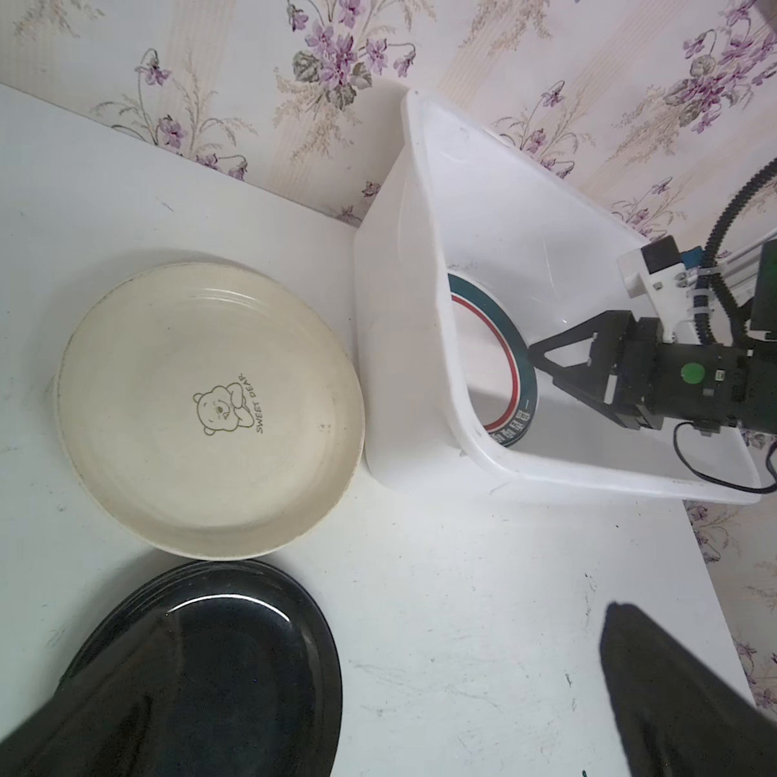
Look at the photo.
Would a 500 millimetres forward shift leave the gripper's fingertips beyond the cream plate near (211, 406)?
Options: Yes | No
Yes
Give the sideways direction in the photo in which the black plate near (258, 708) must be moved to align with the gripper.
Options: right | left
right
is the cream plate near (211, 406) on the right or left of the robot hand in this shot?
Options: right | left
left
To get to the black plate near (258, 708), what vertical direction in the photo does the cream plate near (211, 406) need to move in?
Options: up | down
down
